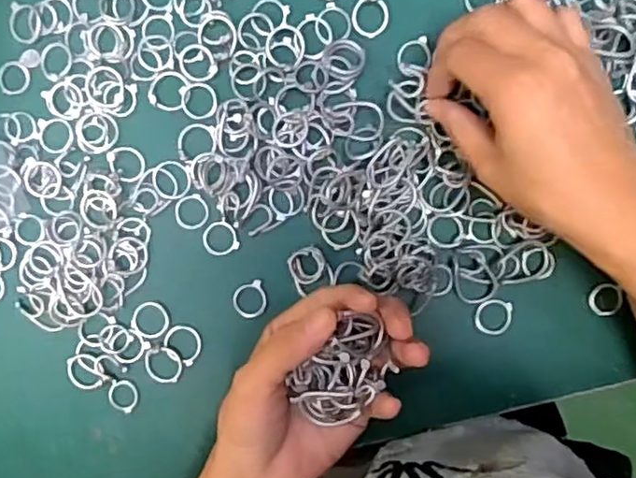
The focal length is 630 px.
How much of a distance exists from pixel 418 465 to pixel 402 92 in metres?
0.19

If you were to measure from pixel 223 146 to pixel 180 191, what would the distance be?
3.6 cm

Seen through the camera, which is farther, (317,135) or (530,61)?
(317,135)

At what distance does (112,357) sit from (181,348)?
0.04 metres

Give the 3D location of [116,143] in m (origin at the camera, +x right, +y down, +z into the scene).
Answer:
(-0.119, -0.055, 0.365)

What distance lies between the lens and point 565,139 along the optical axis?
0.955ft

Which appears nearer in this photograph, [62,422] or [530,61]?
[530,61]

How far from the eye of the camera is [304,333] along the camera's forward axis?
0.905ft

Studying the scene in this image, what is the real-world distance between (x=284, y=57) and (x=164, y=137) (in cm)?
8.2

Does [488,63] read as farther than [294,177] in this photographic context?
No

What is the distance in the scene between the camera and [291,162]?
1.201 feet

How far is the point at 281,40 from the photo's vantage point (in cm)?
36.7

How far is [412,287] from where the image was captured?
36.8 cm

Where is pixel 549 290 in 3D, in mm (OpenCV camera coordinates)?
(132, 31, 378)

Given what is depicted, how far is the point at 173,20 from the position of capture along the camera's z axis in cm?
36.4

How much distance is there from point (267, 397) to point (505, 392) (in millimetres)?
162

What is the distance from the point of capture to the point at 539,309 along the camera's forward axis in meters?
0.38

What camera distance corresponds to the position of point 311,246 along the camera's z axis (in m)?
0.36

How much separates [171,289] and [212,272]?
0.03 metres

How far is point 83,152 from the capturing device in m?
0.36

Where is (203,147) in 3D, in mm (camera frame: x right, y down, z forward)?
(-68, -53, 368)
